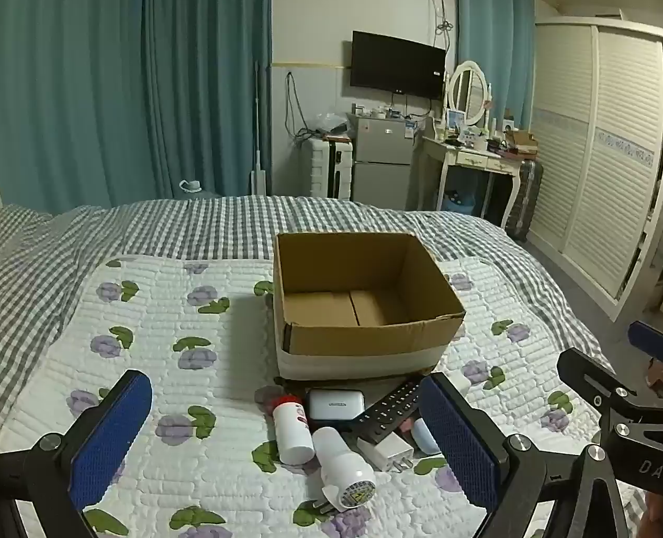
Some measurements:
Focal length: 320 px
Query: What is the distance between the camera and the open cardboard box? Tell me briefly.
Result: Estimated at 496 mm.
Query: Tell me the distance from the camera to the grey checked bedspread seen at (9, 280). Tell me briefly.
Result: Roughly 351 mm.
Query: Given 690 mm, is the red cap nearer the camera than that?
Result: Yes.
